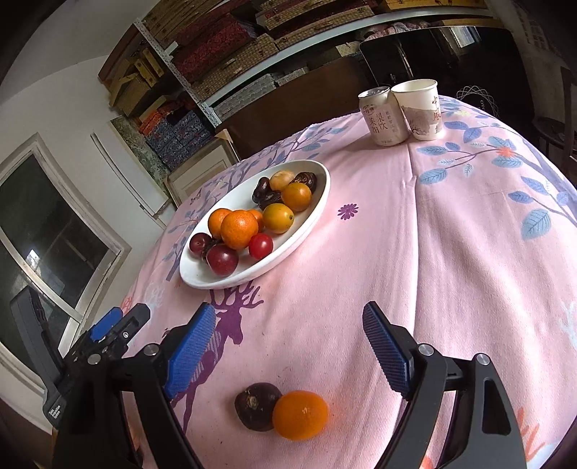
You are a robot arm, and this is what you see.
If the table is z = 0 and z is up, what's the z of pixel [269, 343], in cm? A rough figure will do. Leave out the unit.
0
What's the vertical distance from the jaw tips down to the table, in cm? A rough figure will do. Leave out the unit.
6
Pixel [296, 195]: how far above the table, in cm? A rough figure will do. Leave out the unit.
3
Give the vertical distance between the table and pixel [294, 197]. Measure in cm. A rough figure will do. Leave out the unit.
3
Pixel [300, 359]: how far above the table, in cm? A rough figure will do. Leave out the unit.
0
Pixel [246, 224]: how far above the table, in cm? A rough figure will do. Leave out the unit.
5
